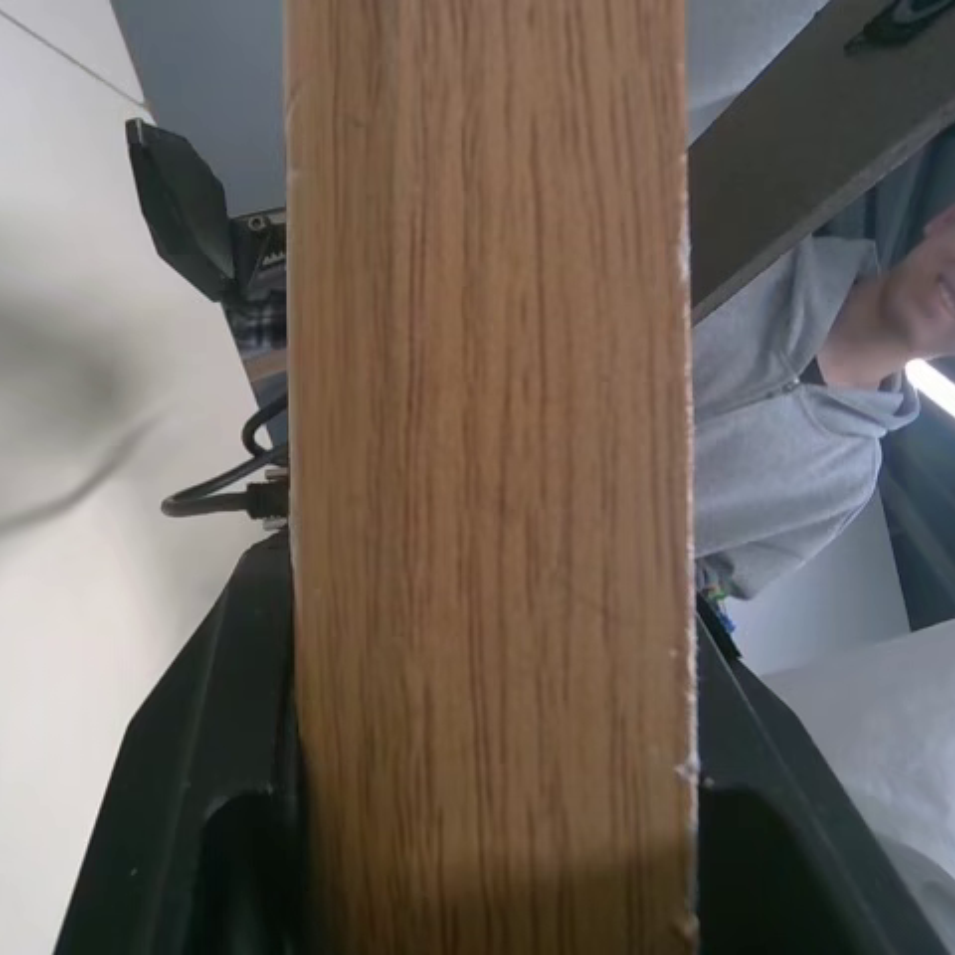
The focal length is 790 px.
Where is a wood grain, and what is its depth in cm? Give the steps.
Location: (484, 478)
Edge pixels: (290, 480), (688, 474)
Span in pixels = √((688 − 290)² + (480 − 474)²) = 398 px
Actual span ≈ 3.1 cm
Depth = focal length × actual span / span in pixels = 790 × 3.1 / 398 = 6.2 cm
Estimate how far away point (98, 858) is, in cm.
5.7
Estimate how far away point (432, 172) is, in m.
0.06
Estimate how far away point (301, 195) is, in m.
0.07
